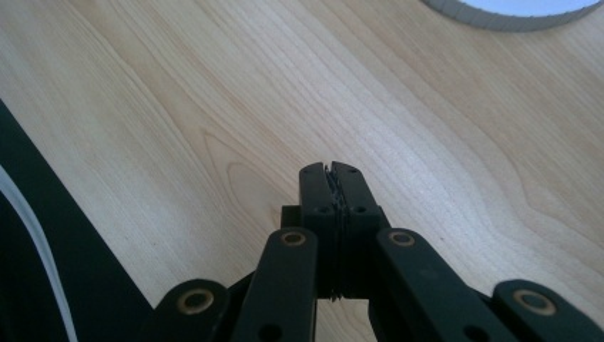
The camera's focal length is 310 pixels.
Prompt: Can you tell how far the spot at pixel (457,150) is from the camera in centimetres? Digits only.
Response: 19.5

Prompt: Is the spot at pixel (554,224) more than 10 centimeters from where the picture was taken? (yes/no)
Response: Yes.

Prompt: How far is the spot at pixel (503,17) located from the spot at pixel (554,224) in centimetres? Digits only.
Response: 13.1

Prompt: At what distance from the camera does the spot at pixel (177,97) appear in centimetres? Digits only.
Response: 21.6

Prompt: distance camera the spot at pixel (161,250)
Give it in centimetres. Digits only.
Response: 20.4

